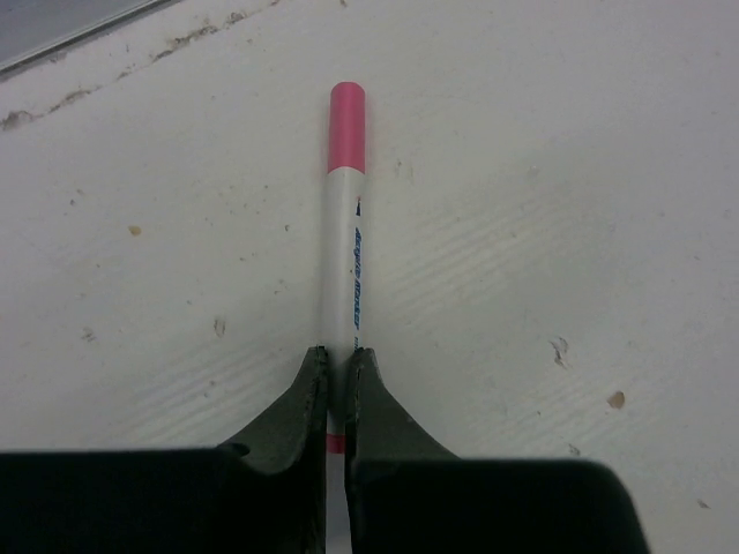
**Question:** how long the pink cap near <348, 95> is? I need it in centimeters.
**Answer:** 3.0 centimetres

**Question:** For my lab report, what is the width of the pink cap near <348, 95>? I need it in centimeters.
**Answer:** 1.2 centimetres

